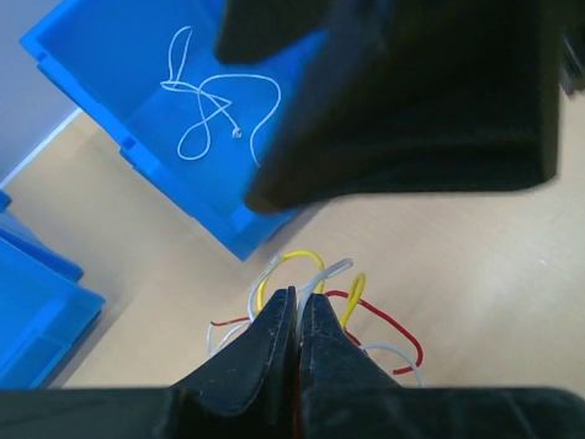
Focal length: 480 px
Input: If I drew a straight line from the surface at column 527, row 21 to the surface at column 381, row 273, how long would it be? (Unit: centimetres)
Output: 26.7 centimetres
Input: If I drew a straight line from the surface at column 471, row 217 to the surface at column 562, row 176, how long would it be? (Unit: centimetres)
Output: 6.7 centimetres
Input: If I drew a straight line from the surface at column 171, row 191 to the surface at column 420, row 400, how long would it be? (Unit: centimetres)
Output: 28.0 centimetres
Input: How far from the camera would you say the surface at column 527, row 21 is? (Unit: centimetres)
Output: 7.7 centimetres
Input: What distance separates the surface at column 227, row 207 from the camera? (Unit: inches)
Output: 15.7 inches
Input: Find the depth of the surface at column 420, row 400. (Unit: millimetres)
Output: 33 millimetres
